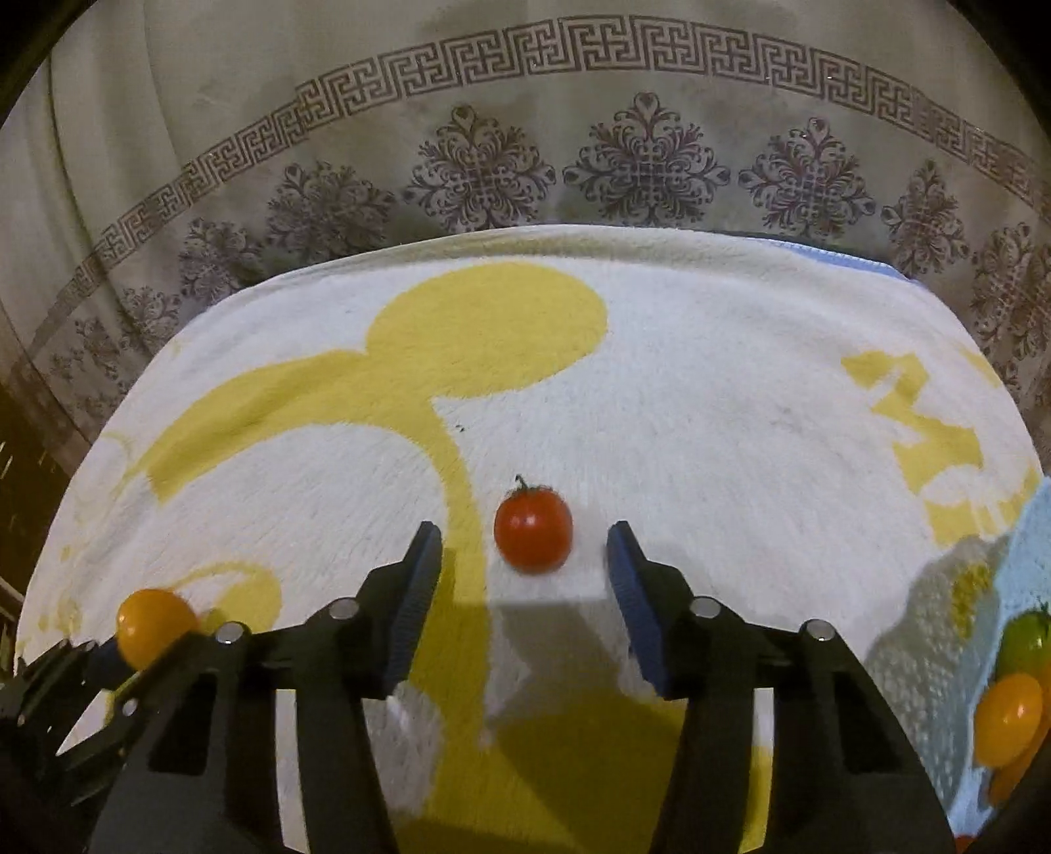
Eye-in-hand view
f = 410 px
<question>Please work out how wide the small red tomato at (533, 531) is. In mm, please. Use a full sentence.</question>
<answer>From the image, the width of the small red tomato at (533, 531) is estimated at 27 mm.</answer>
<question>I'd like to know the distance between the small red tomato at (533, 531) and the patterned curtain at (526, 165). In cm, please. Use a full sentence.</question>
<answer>The distance from the small red tomato at (533, 531) to the patterned curtain at (526, 165) is 31.8 cm.</answer>
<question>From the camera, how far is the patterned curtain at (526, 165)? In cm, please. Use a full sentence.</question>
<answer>Measured from the camera, the patterned curtain at (526, 165) is 30.1 cm away.</answer>
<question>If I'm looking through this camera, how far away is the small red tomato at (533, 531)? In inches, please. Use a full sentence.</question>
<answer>From the viewpoint of this photo, the small red tomato at (533, 531) is 4.9 in away.</answer>
